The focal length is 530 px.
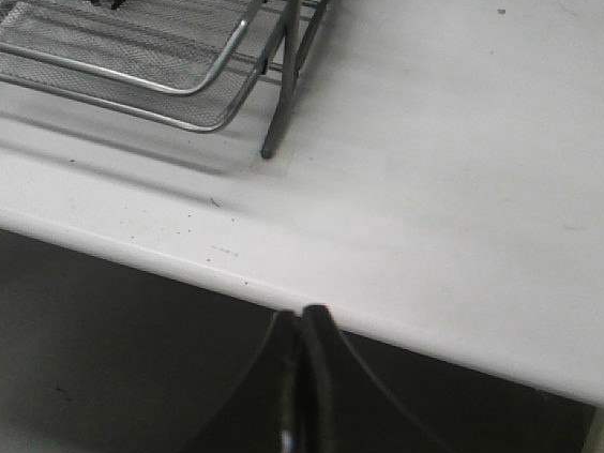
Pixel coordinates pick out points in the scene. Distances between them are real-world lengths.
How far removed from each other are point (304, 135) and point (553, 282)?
22.1 cm

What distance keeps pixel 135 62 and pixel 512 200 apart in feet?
1.120

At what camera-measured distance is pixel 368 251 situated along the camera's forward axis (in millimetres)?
389

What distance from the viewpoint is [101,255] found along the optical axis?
0.378 m

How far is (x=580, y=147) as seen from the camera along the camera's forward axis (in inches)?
18.10

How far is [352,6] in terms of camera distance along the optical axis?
0.544 metres

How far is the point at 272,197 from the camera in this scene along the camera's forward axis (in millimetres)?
408

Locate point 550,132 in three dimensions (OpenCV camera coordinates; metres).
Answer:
(0.219, -0.083, 0.467)

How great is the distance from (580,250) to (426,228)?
0.116m

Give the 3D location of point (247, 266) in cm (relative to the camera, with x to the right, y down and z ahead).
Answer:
(-3.8, 2.8, 37.5)

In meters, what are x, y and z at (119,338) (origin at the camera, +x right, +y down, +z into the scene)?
(-0.379, 0.232, 1.105)

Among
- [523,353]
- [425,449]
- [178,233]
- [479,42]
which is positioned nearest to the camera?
[425,449]

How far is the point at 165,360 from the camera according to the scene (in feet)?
3.556

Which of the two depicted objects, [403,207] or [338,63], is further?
[338,63]

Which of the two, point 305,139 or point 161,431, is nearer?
point 305,139

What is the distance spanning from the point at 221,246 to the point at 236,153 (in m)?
0.089

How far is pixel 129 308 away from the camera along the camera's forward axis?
1.138 metres

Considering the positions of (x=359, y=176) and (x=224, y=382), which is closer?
(x=359, y=176)

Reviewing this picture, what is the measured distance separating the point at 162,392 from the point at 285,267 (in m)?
0.783

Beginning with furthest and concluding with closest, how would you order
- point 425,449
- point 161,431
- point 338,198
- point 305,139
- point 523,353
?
point 161,431, point 305,139, point 338,198, point 523,353, point 425,449

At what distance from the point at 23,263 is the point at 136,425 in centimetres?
45.8

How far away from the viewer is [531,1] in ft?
1.868

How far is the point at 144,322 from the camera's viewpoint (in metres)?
1.124
